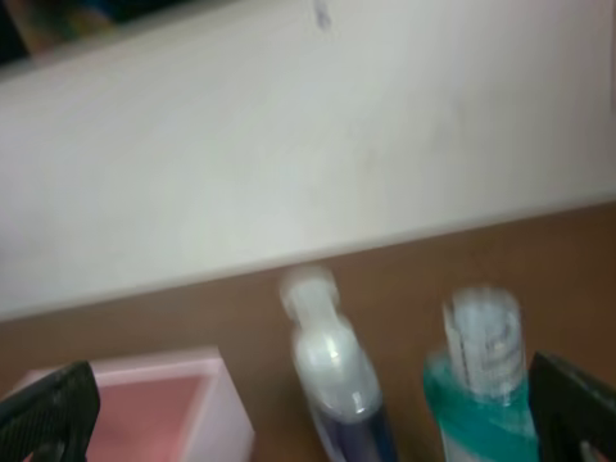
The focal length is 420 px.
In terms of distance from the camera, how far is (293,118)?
0.59m

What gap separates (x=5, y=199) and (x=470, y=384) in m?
0.77

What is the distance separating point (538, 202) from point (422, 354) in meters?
0.33

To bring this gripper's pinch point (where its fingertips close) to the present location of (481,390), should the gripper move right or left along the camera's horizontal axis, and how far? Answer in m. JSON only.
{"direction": "right", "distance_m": 0.080}

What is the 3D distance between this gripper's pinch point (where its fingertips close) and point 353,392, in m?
0.18

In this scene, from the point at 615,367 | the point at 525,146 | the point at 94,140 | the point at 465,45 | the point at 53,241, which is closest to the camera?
the point at 615,367

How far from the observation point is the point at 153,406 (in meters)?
0.38

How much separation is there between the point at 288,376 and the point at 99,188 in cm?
44.3

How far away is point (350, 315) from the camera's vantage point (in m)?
0.51

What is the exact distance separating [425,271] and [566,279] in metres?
0.16

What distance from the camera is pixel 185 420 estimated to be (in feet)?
1.26

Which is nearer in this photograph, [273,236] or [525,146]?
[525,146]

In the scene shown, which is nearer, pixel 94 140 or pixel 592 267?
pixel 592 267

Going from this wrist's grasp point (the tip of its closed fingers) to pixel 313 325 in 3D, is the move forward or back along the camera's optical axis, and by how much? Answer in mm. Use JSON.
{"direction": "forward", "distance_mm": 165}

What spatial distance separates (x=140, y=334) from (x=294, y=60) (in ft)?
1.45

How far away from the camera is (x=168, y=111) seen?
1.967 feet

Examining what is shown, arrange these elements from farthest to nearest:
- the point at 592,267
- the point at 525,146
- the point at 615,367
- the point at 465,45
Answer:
the point at 525,146, the point at 465,45, the point at 592,267, the point at 615,367

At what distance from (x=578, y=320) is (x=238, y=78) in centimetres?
49.5

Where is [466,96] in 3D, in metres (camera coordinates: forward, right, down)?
(0.556, 0.210, -0.178)

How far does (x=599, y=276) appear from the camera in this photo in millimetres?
461

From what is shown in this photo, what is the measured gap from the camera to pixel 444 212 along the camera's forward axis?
63.1cm

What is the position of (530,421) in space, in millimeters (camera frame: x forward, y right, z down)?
(87, 46, 40)

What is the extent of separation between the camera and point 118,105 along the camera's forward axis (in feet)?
1.97

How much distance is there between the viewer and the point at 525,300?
455 millimetres

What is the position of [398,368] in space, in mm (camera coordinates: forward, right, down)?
(412, 89, 136)

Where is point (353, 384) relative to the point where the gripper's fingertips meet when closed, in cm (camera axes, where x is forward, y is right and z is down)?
(16.9, 3.1, 6.2)

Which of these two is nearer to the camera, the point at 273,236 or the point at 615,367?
the point at 615,367
